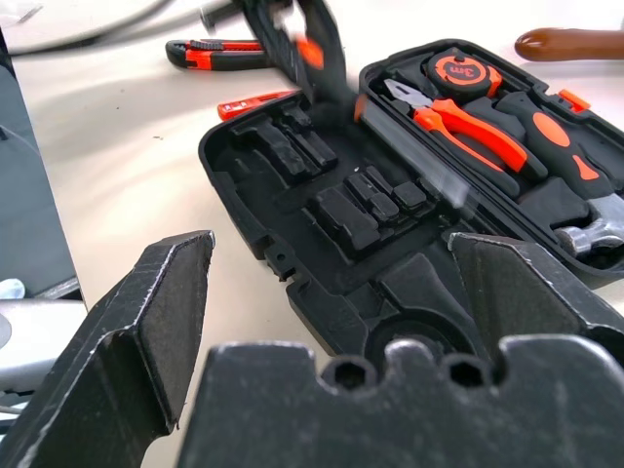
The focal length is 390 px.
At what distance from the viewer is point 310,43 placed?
0.25 meters

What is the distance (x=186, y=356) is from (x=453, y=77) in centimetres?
33.3

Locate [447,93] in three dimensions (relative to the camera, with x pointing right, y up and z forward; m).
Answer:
(0.115, 0.114, 0.328)

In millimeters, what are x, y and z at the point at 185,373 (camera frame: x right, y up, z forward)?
(-25, -29, 76)

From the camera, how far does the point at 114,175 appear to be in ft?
0.95

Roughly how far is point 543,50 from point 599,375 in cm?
43.0

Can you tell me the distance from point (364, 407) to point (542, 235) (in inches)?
9.65

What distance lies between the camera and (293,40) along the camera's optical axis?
25.0 centimetres

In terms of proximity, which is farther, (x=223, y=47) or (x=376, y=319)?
(x=223, y=47)

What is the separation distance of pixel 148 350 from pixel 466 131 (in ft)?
0.98

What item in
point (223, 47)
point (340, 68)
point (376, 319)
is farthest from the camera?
point (223, 47)

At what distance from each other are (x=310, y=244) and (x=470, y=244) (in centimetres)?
16.1

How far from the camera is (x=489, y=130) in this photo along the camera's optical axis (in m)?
0.29

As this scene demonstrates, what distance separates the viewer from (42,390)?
52 millimetres

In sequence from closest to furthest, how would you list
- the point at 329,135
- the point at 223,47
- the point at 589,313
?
the point at 589,313 → the point at 329,135 → the point at 223,47

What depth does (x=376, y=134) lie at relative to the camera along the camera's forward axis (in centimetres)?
29.7

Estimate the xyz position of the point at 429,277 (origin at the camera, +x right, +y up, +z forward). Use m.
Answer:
(0.069, -0.028, 0.227)

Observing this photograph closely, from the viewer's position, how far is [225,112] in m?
0.30

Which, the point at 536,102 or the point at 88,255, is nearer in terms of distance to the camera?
the point at 88,255

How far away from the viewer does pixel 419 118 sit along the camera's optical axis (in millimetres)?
301

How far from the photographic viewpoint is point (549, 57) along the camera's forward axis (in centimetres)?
38.6

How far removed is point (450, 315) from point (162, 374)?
0.600 ft
